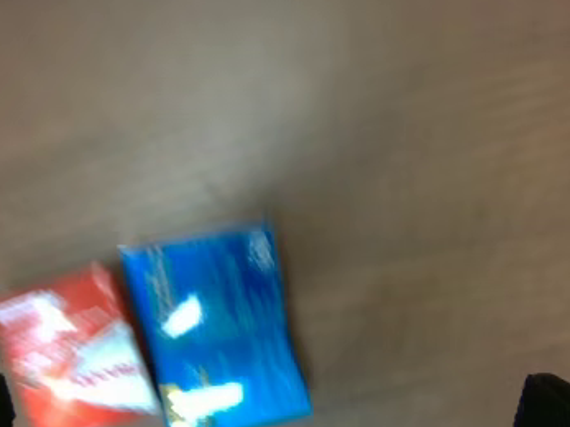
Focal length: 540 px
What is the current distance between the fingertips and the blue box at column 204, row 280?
roughly 20 centimetres

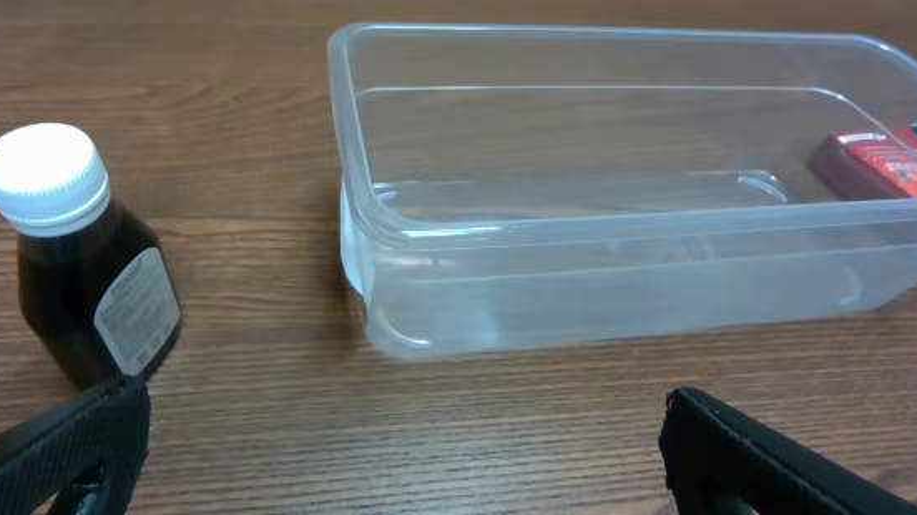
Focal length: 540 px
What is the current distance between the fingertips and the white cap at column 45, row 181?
roughly 12 centimetres

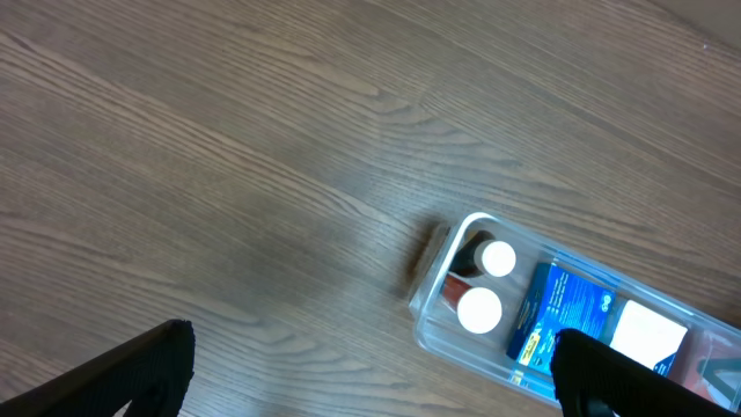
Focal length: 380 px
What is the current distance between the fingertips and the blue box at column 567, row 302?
roughly 38 centimetres

